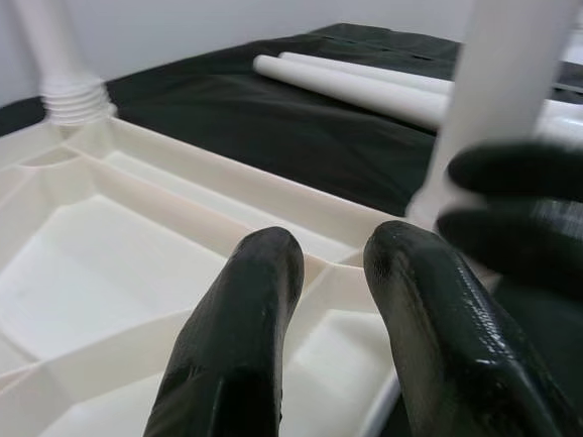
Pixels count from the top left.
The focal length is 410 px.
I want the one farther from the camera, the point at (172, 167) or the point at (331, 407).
point at (172, 167)
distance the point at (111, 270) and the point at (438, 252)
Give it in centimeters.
21.8
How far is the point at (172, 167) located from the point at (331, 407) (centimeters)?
22.5
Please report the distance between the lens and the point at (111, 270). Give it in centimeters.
24.3
